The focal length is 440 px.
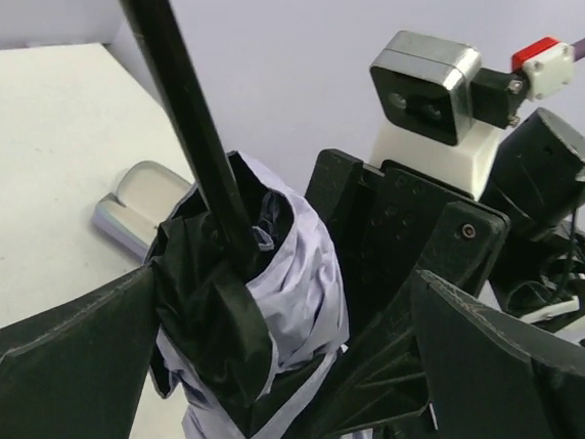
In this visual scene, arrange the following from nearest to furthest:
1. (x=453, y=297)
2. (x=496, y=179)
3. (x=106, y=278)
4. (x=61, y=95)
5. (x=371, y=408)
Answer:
(x=453, y=297) → (x=371, y=408) → (x=496, y=179) → (x=106, y=278) → (x=61, y=95)

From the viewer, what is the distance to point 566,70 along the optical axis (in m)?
0.181

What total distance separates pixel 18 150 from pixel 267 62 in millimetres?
402

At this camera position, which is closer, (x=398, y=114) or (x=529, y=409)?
(x=529, y=409)

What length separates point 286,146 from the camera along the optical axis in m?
0.803

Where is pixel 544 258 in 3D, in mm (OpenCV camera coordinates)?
(156, 24, 269)

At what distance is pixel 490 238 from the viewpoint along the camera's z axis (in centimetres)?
17.2

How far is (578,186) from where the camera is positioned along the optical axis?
22.5 centimetres

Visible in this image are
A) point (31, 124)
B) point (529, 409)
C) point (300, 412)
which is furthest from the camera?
point (31, 124)

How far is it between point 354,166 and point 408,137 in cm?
2.9

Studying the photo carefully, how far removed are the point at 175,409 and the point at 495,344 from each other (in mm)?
477

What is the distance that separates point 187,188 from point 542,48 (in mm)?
550

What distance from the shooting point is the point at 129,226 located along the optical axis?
1.858 ft

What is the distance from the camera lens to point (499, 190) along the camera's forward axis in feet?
0.800

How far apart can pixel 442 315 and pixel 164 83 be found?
0.087 m

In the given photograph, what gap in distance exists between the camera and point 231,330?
0.121m

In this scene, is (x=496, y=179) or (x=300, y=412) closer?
(x=300, y=412)

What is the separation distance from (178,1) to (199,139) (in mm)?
779

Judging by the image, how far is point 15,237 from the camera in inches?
19.22

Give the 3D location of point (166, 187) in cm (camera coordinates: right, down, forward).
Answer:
(-18.8, -4.7, 66.6)

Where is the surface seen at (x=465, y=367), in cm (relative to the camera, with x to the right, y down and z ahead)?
(3.9, 3.3, 9.7)

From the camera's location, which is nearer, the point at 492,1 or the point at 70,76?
the point at 492,1

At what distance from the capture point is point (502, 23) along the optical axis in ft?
2.027
